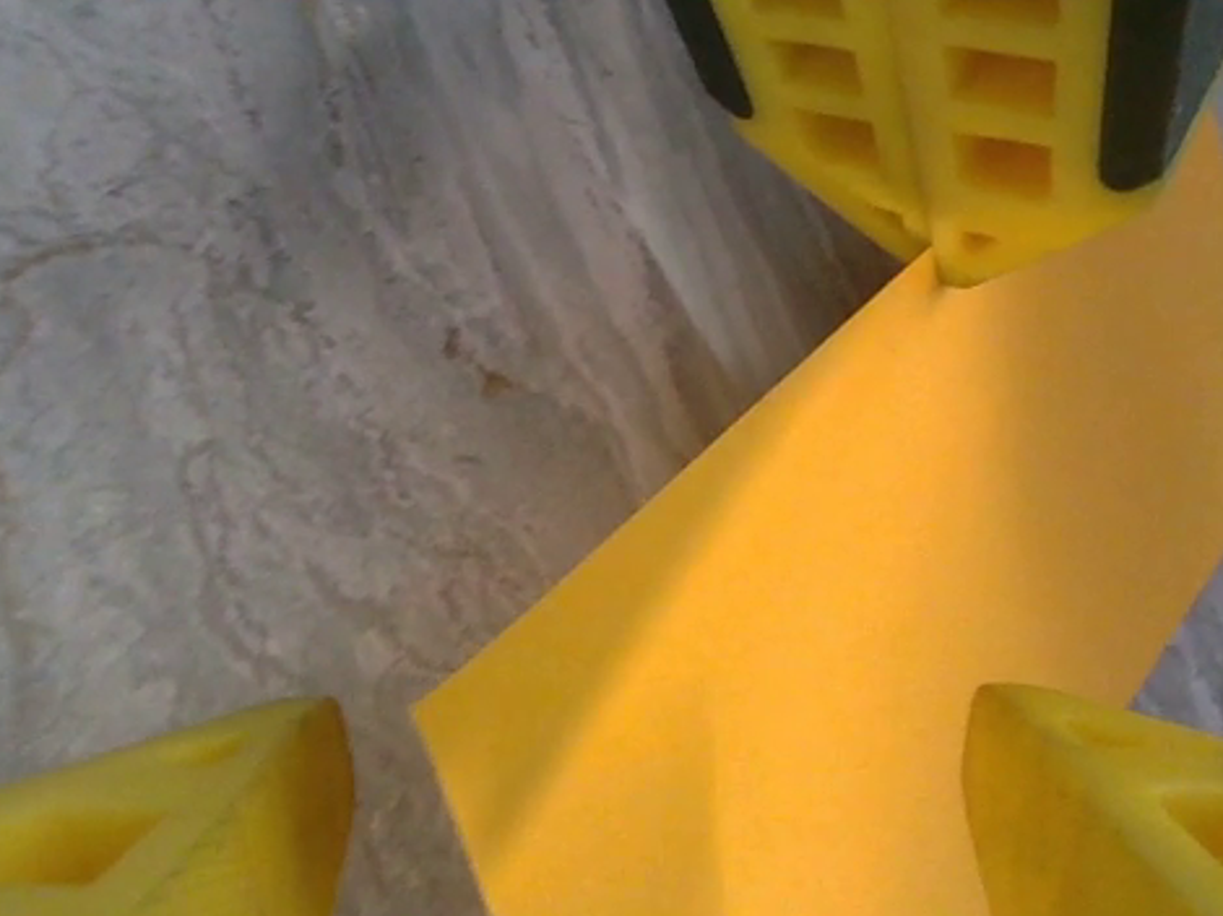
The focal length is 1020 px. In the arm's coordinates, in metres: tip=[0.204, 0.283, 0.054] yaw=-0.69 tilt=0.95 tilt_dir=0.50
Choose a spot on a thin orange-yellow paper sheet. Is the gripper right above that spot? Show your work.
Thin orange-yellow paper sheet: pixel (693, 792)
Spot straight below the gripper: (603, 749)
Gap right in the image ≈ 0.012 m
Gap up in the image ≈ -0.004 m
Image right, in the arm's axes = (cos(yaw), sin(yaw)) = (cos(-0.69), sin(-0.69)) = (0.771, -0.637)
Image up, in the arm's axes = (-sin(yaw), cos(yaw)) = (0.637, 0.771)
Move = gap right · image right + gap up · image up = 0.012 · (0.771, -0.637) + (-0.004) · (0.637, 0.771) = (0.007, -0.011) m
New position = tip + move = (0.204, 0.283) + (0.007, -0.011) = (0.211, 0.272) m
Length of the move = √(0.007² + (-0.011)²) = 0.013 m
Lined up (within 0.02 m)? 0.013 < 0.02, so yes
